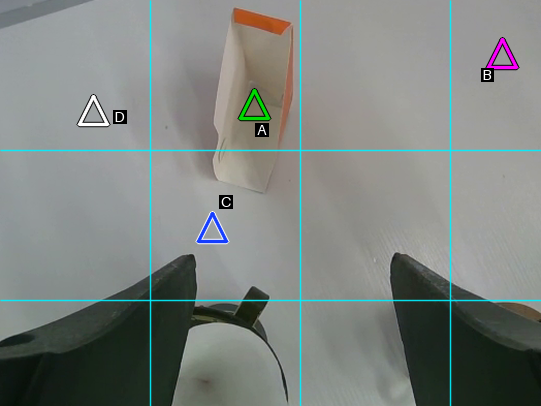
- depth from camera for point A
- The depth is 18.5 in.
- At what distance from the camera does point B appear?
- Approximately 19.5 in.
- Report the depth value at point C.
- Somewhere near 17.5 in.
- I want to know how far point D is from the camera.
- Approximately 18.4 in.
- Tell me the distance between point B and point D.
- Straight line: 19.8 in.
